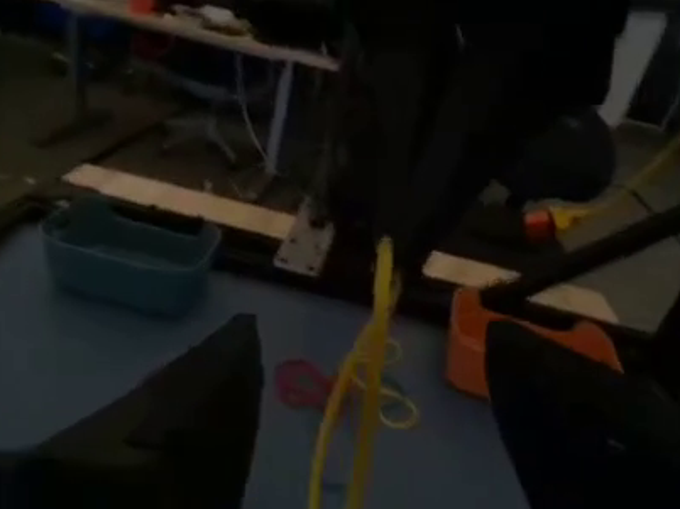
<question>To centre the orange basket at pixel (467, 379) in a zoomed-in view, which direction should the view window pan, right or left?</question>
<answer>right</answer>
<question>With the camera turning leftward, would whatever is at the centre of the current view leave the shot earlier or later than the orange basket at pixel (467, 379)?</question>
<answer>later</answer>
